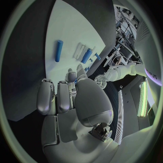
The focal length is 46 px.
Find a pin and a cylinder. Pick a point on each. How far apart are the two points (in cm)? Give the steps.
Pin: pixel (58, 51), depth ≈ 9.8 cm
Cylinder: pixel (87, 55), depth ≈ 18.2 cm
Difference in the image plane ≈ 8.7 cm
Depth difference = 18.2 - 9.8 = 8.4 cm
Total distance = √(difference in the image plane² + depth difference²) = √(8.7² + 8.4²) = 12.1 cm
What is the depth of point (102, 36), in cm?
19.4
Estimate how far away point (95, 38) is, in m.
0.169
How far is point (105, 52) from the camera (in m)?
0.426
